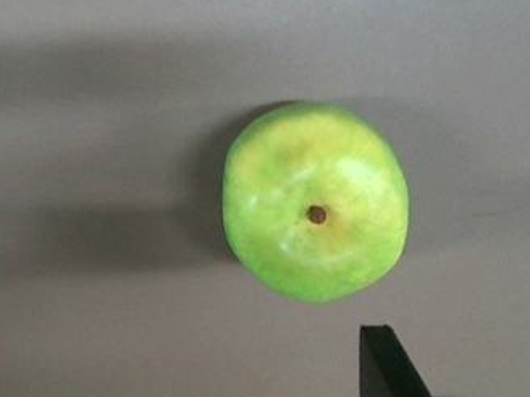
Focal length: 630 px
The span of the apple from edge to edge is 7.2 cm.
